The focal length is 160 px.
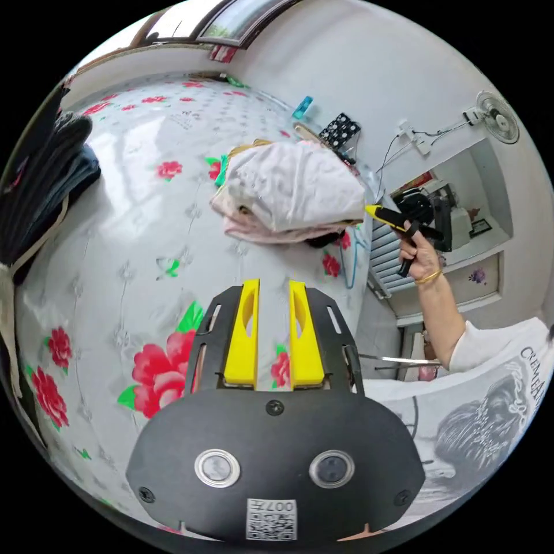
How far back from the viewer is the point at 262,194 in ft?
0.753

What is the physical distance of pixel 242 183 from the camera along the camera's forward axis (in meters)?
0.226

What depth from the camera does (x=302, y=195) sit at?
24.2 centimetres

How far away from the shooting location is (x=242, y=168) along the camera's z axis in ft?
0.752

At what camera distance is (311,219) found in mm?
253

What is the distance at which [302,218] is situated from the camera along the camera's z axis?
0.250m

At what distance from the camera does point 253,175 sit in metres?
0.230
